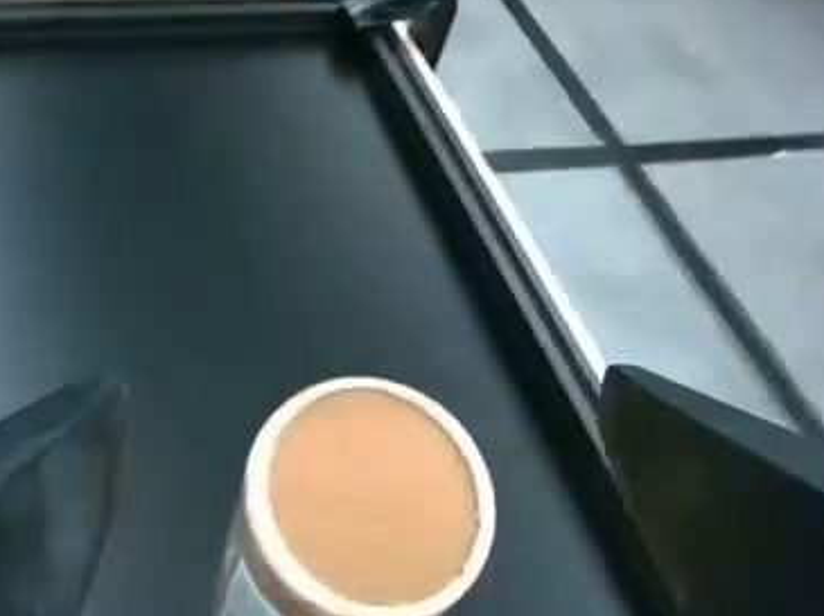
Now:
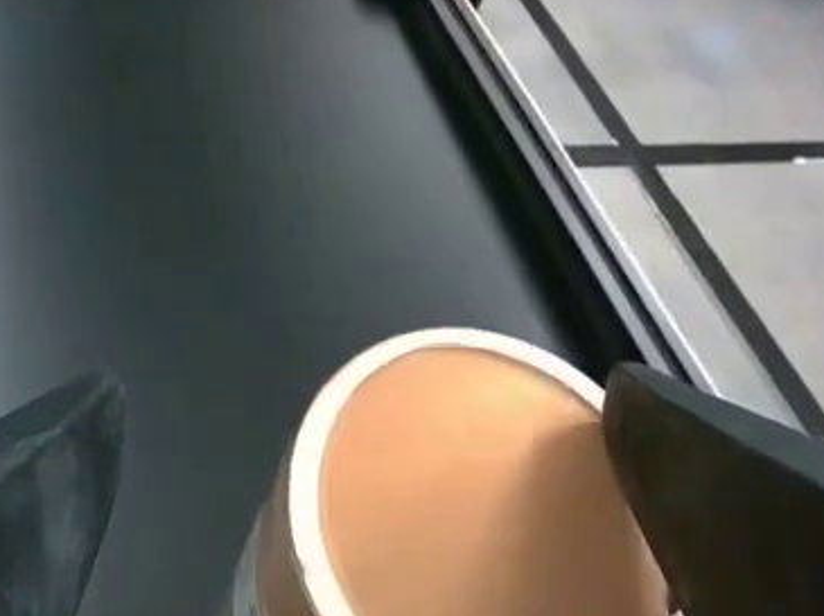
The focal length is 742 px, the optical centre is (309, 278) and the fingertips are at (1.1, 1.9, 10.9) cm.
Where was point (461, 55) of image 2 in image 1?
[415, 120]
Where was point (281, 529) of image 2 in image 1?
[246, 526]
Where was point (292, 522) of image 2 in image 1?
[251, 521]
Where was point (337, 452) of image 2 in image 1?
[280, 461]
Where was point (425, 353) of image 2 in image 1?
[347, 393]
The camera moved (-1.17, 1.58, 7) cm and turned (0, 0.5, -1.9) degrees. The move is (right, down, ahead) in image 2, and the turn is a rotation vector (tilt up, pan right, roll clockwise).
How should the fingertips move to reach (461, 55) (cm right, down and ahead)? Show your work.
Match in image 1: (415, 120)
Lens distortion: small
Without the rotation = (415, 120) rotated by (0, -0.5, 1.9) degrees = (414, 124)
Shift in y = 124 − 55 = 69 px
Pixels from centre = 124 − 278 = -154 px
Depth = (focal length × move down − pixels from centre × move ahead) ÷ shift = (742 × 1.58 − (-154) × 7) ÷ 69 = (1172.36 − (-1078)) ÷ 69 = 2250.36 ÷ 69 = 32.6 cm
Right of the camera = (x − centre x) × depth ÷ focal length = (461 − 309) × 32.6 ÷ 742 = 6.7 cm
Down from the camera = (y − centre y) × depth ÷ focal length = (55 − 278) × 32.6 ÷ 742 = -9.8 cm
From the fingertips = (right, down, depth) − fingertips = (6.7, -9.8, 32.6) − (1.1, 1.9, 10.9) = (5.6, -11.7, 21.7) cm
Between the fingers? no
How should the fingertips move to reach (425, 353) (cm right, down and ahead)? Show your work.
Match in image 1: (347, 393)
Lens distortion: small
Without the rotation = (347, 393) rotated by (0, -0.5, 1.9) degrees = (337, 394)
Shift in x = 337 − 425 = -88 px
Pixels from centre = 337 − 309 = 28 px
Depth = (focal length × move right − pixels from centre × move ahead) ÷ shift = (742 × (-1.17) − 28 × 7) ÷ (-88) = (-868.14 − 196) ÷ (-88) = -1064.14 ÷ (-88) = 12.1 cm
Right of the camera = (x − centre x) × depth ÷ focal length = (425 − 309) × 12.1 ÷ 742 = 1.9 cm
Down from the camera = (y − centre y) × depth ÷ focal length = (353 − 278) × 12.1 ÷ 742 = 1.2 cm
From the fingertips = (right, down, depth) − fingertips = (1.9, 1.2, 12.1) − (1.1, 1.9, 10.9) = (0.8, -0.7, 1.2) cm
Between the fingers? maybe
